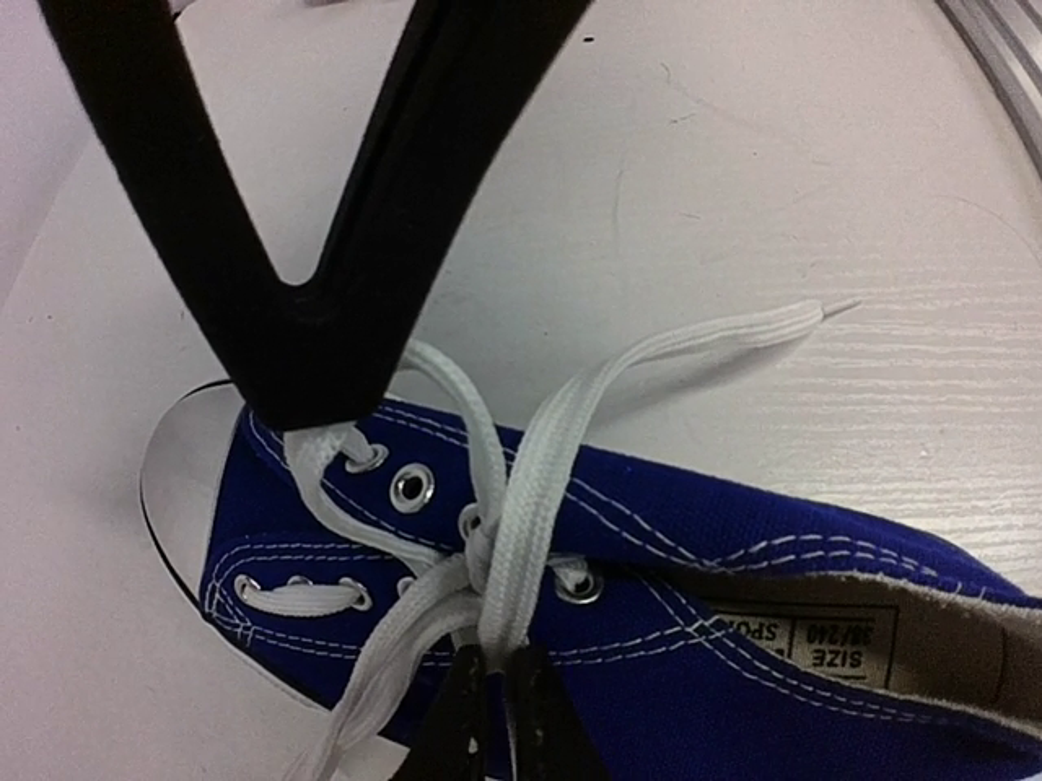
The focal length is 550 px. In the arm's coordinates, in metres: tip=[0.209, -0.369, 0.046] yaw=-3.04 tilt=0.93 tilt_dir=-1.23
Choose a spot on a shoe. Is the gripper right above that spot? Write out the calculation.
Shoe: at (733, 630)
Spot straight below the gripper: (508, 660)
Offset right in the image ≈ 0.041 m
Offset up in the image ≈ 0.003 m
Image right, in the arm's axes = (cos(yaw), sin(yaw)) = (cos(-3.04), sin(-3.04)) = (-0.995, -0.101)
Image up, in the arm's axes = (-sin(yaw), cos(yaw)) = (0.101, -0.995)
Move = offset right × image right + offset up × image up = 0.041 × (-0.995, -0.101) + 0.003 × (0.101, -0.995) = (-0.040, -0.007) m
Goal = tip + move = (0.209, -0.369) + (-0.040, -0.007) = (0.169, -0.376) m
Length of the move = √((-0.040)² + (-0.007)²) = 0.041 m
Lined up (within 0.02 m)? 0.041 ≥ 0.02, so no
